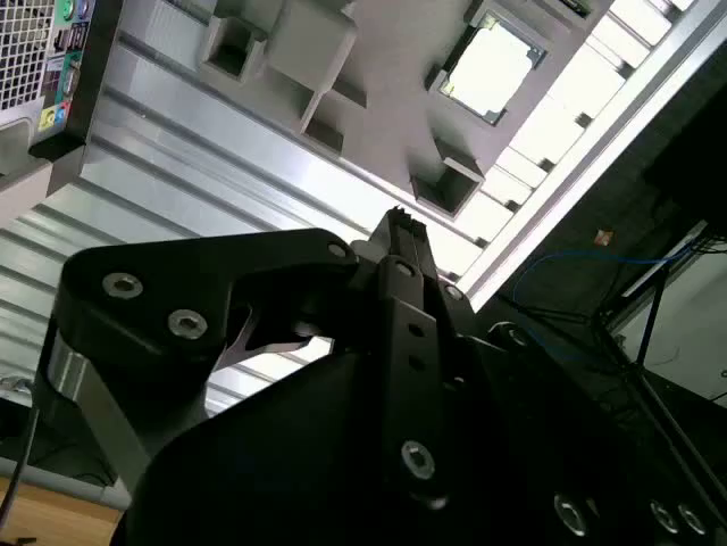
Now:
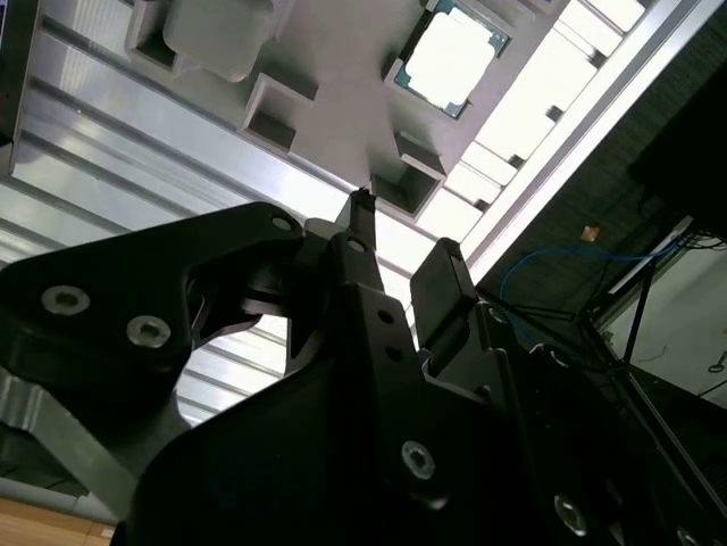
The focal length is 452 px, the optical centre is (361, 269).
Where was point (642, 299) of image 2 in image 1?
[655, 303]
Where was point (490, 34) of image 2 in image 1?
[528, 48]
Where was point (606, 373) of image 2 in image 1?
[619, 376]
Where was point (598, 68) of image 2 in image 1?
[625, 79]
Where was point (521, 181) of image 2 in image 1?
[550, 184]
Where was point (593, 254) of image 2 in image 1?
[606, 257]
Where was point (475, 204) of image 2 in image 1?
[506, 204]
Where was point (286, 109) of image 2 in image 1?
[335, 115]
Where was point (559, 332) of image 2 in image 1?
[572, 335]
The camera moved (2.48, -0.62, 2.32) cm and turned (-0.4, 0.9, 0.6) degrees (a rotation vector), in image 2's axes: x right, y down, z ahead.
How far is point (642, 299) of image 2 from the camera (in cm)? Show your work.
Same point in image 1: (655, 303)
Lens distortion: small
Corrected for the turn = (655, 303) rotated by (0.4, -0.9, -0.6) degrees = (645, 296)
Shift in x = 645 − 642 = 3 px, too small to triangulate
Depth ≈ 115.2 cm
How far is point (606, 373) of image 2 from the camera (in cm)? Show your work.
Same point in image 1: (619, 376)
Lens distortion: small
Corrected for the turn = (619, 376) rotated by (0.4, -0.9, -0.6) degrees = (610, 369)
Shift in x = 610 − 606 = 4 px, too small to triangulate
Depth ≈ 114.1 cm
